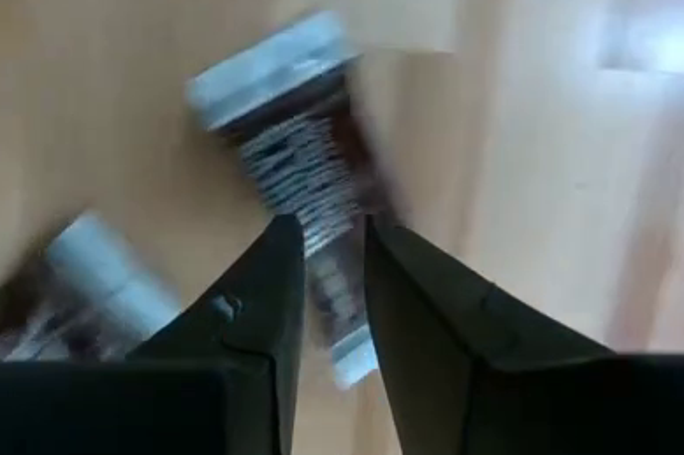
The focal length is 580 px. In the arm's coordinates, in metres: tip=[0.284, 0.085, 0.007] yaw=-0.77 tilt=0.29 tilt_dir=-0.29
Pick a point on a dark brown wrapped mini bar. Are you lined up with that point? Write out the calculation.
Dark brown wrapped mini bar: pixel (298, 178)
Spot straight below the gripper: (323, 217)
Offset right in the image: about -0.005 m
Offset up in the image: about 0.009 m
Image right, in the arm's axes = (cos(yaw), sin(yaw)) = (cos(-0.77), sin(-0.77)) = (0.718, -0.696)
Image up, in the arm's axes = (-sin(yaw), cos(yaw)) = (0.696, 0.718)
Move = offset right * image right + offset up * image up = -0.005 * (0.718, -0.696) + 0.009 * (0.696, 0.718) = (0.003, 0.010) m
New position = tip + move = (0.284, 0.085) + (0.003, 0.010) = (0.287, 0.095) m
Distance to move = sqrt(0.003^2 + 0.010^2) = 0.010 m
Lined up (within 0.02 m)? 0.010 < 0.02, so yes
